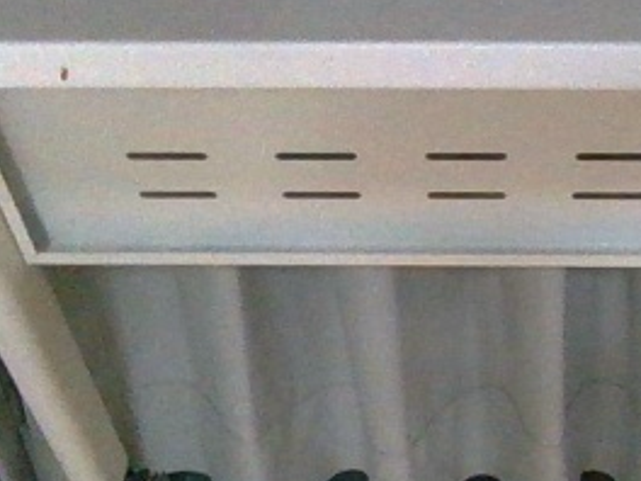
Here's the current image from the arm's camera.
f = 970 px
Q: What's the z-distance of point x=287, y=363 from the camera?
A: Around 76.4 centimetres
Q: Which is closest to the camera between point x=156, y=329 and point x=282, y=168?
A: Point x=282, y=168
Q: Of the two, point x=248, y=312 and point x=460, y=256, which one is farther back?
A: Point x=248, y=312
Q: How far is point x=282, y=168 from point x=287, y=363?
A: Around 24.4 centimetres
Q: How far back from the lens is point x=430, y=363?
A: Around 73.0 centimetres
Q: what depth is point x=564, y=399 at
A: Around 72.0 centimetres
